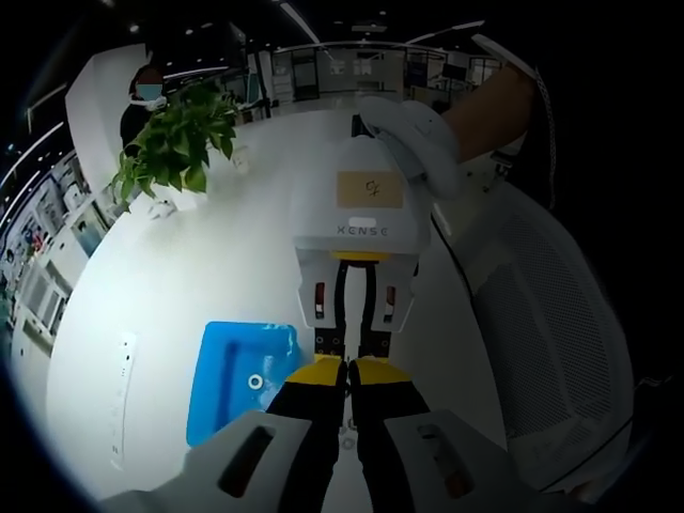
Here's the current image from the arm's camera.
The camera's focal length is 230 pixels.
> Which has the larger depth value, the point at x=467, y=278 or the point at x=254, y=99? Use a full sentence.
Depth comparison of the point at x=467, y=278 and the point at x=254, y=99: the farther is the point at x=254, y=99.
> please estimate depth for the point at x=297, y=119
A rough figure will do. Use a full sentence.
The estimated depth of the point at x=297, y=119 from the camera is 1216 mm.
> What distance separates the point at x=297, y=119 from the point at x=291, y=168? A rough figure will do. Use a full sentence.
From the point at x=297, y=119 to the point at x=291, y=168 it is 843 mm.
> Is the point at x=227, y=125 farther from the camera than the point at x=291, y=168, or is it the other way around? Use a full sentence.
Of the point at x=227, y=125 and the point at x=291, y=168, the more distant from the viewpoint is the point at x=291, y=168.
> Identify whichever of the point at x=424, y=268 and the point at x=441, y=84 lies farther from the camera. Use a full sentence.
Between the point at x=424, y=268 and the point at x=441, y=84, the greater distance from the camera belongs to the point at x=441, y=84.
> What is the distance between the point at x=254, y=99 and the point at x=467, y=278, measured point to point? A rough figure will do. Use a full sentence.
The vector from the point at x=254, y=99 to the point at x=467, y=278 has a length of 1738 mm.
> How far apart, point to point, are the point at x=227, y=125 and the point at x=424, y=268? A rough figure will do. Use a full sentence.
Between the point at x=227, y=125 and the point at x=424, y=268, the distance is 530 mm.
